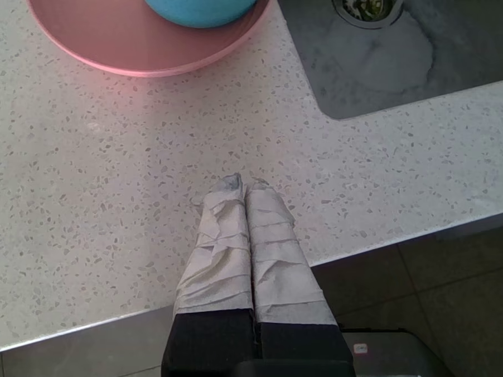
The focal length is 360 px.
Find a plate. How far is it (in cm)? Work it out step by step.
Pixel: (115, 44)
Opposite edges: (49, 38), (248, 38)
Size in the image = 248 - 49 = 199 px
Actual size: about 14.9 cm
Depth = focal length * actual size / size in the image = 360 * 14.9 / 199 = 27.0 cm
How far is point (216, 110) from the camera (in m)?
0.283
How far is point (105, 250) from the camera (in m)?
0.256
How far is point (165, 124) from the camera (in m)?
0.281
